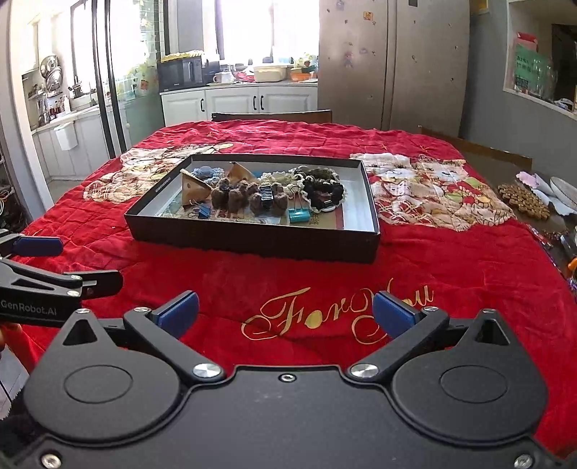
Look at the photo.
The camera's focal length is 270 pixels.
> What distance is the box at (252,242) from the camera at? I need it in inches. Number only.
11.7
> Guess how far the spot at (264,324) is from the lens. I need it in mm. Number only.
231
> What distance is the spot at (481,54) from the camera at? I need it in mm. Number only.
1002
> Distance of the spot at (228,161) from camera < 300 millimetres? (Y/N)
N
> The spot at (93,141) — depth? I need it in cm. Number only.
209.0
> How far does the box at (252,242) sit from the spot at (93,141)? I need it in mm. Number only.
2767
